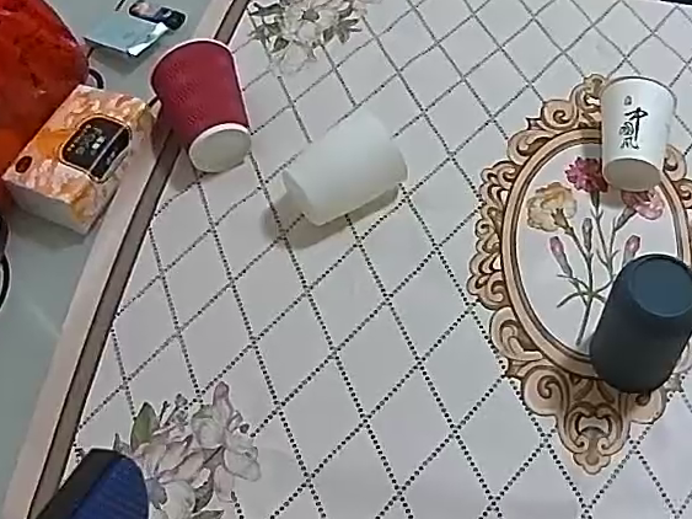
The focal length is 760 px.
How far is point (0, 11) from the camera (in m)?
0.627
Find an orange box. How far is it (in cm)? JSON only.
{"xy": [75, 158], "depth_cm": 63.9}
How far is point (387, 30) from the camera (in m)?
0.808
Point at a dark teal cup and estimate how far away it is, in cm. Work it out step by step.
Pixel: (643, 306)
Edge pixels: (604, 303), (687, 344)
Apparent size = √((687 - 604)² + (344 - 303)²) = 93 px
Actual size ≈ 6.5 cm
Depth = focal length · actual size / apparent size = 760 · 6.5 / 93 = 53.1 cm
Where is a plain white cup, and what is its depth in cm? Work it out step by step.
Pixel: (344, 169)
Edge pixels: (293, 207), (393, 138)
Apparent size = √((393 - 293)² + (207 - 138)²) = 121 px
Actual size ≈ 10.2 cm
Depth = focal length · actual size / apparent size = 760 · 10.2 / 121 = 64.1 cm
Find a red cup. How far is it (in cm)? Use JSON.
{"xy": [200, 102], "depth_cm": 65.9}
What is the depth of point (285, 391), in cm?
56.6
